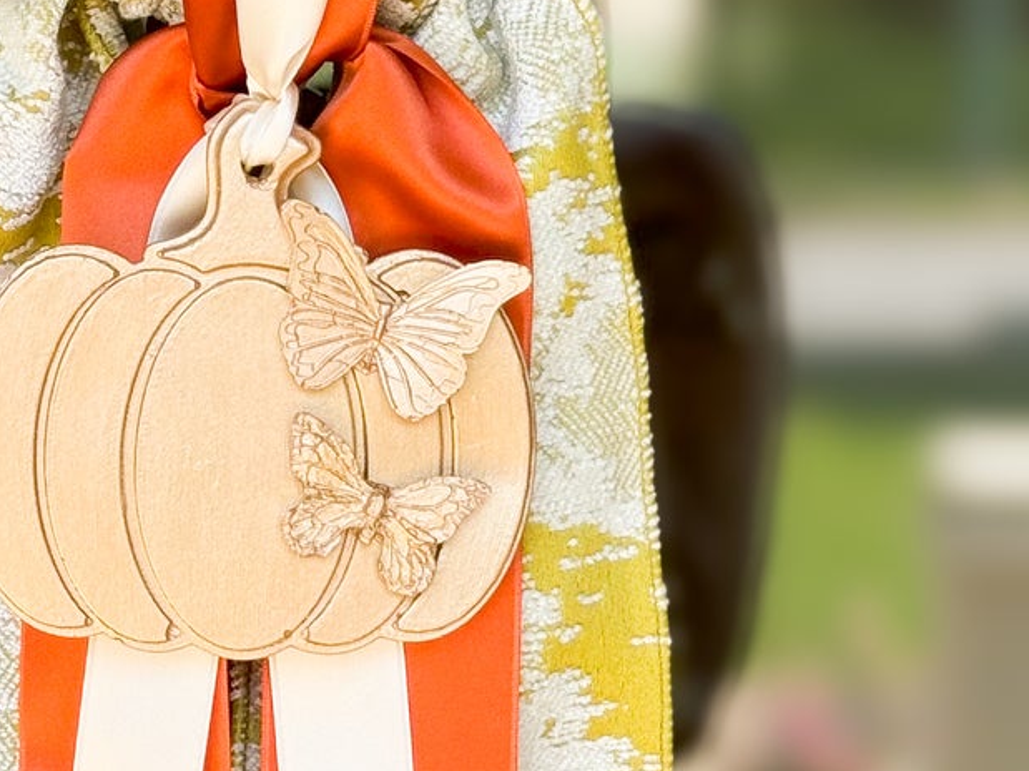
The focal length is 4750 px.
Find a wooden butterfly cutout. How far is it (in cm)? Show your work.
Position in the image: (383, 316)
Edge pixels: (290, 294), (477, 339)
Size in pixels = √((477 - 290)² + (339 - 294)²) = 192 px
True size ≈ 3.6 cm
Distance = focal length · true size / size in pixels = 4750 · 3.6 / 192 = 89.1 cm
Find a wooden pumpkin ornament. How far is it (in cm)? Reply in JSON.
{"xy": [245, 429], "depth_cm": 87.9}
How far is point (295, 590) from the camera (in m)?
0.888
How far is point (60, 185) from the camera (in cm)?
93.7
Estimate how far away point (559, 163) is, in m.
0.932
